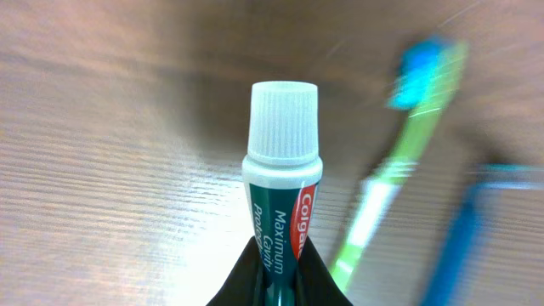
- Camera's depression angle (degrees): 77
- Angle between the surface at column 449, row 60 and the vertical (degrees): 87
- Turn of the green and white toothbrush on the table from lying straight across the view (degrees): 75
